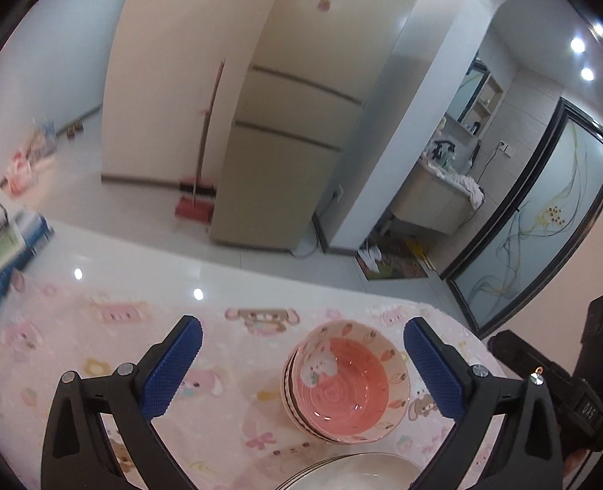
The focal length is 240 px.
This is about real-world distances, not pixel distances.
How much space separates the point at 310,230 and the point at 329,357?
1.482 meters

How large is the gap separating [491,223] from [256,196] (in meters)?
1.822

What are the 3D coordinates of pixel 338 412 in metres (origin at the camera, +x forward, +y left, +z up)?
(0.188, -0.036, -0.159)

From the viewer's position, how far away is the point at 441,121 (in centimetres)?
106.5

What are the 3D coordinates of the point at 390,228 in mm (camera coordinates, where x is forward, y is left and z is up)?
(2142, -830, 155)

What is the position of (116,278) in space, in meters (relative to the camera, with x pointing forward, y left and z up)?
(0.236, 0.231, -0.041)

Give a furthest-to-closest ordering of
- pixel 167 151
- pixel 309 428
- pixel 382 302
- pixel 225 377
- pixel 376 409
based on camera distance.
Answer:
1. pixel 167 151
2. pixel 382 302
3. pixel 225 377
4. pixel 376 409
5. pixel 309 428

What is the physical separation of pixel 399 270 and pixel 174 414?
1.847 metres

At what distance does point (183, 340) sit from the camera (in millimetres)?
85

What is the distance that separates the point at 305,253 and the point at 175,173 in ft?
3.243

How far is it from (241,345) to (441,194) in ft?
5.150

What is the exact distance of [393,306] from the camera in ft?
1.283

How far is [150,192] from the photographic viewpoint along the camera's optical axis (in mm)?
1364

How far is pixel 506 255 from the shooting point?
142.5 centimetres

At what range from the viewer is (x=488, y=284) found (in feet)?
5.128

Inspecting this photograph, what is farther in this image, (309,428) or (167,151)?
(167,151)

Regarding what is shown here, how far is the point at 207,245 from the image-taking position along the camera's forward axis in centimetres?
125.6

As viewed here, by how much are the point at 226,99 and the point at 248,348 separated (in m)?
1.270

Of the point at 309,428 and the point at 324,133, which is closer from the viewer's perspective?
the point at 309,428

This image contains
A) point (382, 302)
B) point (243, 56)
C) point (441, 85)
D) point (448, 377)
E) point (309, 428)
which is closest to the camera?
point (448, 377)

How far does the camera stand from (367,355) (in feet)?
0.752

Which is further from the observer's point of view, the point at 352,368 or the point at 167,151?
the point at 167,151

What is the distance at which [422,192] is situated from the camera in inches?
52.91
